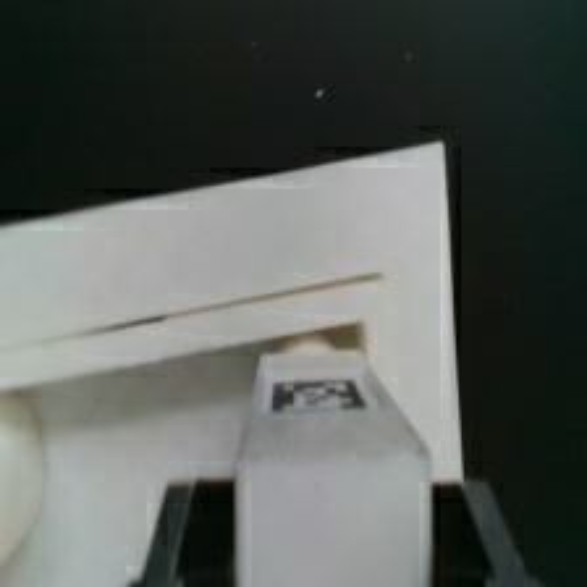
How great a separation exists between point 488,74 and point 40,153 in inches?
6.47

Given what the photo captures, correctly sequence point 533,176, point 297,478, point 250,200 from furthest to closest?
1. point 533,176
2. point 250,200
3. point 297,478

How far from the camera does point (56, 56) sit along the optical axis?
151 mm

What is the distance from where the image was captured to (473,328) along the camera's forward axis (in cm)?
15.4

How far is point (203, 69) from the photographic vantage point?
0.151 meters

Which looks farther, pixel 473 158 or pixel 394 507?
pixel 473 158

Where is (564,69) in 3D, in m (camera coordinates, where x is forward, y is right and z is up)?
(0.150, 0.096, 0.045)

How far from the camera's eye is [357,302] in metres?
0.125

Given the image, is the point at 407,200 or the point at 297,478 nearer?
the point at 297,478

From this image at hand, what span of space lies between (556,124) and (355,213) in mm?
84

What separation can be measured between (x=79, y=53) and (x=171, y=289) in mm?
69

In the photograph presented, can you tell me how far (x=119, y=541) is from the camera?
156mm

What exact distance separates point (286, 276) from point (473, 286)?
7.4cm

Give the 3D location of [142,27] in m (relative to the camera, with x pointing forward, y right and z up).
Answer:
(0.151, -0.056, 0.053)

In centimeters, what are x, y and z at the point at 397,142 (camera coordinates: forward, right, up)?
(15.1, 3.6, 3.0)

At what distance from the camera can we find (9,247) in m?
0.126

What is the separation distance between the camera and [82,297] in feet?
0.413

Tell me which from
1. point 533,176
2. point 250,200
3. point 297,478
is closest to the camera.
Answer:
point 297,478

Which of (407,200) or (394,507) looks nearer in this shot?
(394,507)

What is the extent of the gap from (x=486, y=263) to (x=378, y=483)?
0.355ft

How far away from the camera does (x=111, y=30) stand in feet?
0.495

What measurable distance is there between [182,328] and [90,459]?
6.0cm

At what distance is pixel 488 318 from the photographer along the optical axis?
15.3 centimetres
